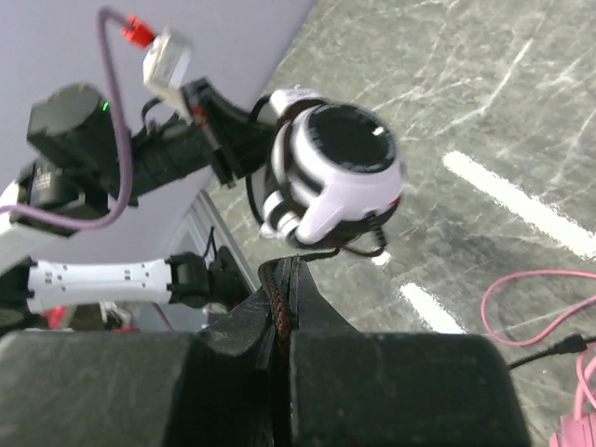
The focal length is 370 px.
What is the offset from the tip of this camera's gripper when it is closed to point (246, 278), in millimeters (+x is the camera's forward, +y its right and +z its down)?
(568, -109, 94)

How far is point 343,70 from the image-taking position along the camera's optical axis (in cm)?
65.5

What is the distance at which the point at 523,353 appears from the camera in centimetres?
37.8

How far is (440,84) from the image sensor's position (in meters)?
0.512

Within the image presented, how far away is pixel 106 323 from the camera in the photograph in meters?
1.007

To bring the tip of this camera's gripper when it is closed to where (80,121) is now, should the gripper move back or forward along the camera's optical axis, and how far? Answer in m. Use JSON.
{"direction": "forward", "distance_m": 0.149}

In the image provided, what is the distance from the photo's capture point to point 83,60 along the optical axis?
2.065 feet

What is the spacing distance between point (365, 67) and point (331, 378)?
0.655 meters

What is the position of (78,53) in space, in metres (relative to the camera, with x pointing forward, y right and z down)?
(0.620, -0.387, -0.288)

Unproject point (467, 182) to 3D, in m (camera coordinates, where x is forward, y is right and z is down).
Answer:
(0.457, 0.204, -0.048)

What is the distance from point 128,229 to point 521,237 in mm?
818

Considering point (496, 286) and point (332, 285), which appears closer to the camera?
point (496, 286)

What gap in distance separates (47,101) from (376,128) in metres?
0.280

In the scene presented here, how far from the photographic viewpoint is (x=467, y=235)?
0.443 metres

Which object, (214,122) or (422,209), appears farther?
(422,209)

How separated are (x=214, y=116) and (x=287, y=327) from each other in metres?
0.309

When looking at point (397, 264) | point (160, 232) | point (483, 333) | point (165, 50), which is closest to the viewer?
point (165, 50)

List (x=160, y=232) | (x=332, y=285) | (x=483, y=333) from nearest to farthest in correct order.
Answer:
1. (x=483, y=333)
2. (x=332, y=285)
3. (x=160, y=232)

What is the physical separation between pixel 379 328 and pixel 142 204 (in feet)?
2.069

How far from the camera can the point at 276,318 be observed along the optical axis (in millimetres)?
87

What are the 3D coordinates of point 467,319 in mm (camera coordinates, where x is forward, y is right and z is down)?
(424, 189, 115)

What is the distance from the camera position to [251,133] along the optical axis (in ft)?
1.259

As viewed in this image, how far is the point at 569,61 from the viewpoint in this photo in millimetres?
406

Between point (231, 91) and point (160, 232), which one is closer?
point (231, 91)

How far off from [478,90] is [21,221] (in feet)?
1.802

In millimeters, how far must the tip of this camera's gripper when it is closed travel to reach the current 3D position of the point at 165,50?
238

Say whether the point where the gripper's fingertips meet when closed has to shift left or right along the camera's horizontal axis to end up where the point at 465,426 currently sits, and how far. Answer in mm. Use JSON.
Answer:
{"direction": "right", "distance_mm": 18}
